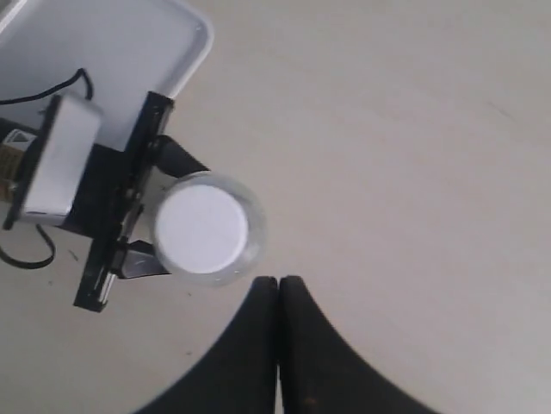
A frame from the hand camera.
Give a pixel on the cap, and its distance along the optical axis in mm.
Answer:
x=202, y=226, 190mm
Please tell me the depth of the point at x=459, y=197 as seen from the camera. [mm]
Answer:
425mm
